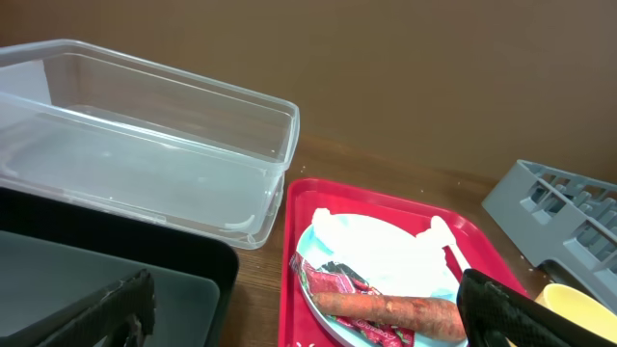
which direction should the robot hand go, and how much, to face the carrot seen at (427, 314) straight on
10.6 cm to the right and 16.1 cm down should do it.

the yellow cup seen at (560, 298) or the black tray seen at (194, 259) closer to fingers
The black tray is the closer one.

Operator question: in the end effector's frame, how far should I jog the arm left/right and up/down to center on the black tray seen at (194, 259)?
The sideways and vertical offset from the gripper's axis to the black tray seen at (194, 259) is 9.9 cm to the left and 11.2 cm down.

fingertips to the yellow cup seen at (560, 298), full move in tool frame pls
Measured from the fingertips in the gripper's own frame, the yellow cup seen at (560, 298) lies 22.7 cm to the right, 15.1 cm down and 13.1 cm forward.

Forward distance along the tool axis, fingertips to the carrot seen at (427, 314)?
Something like 12.3 cm.

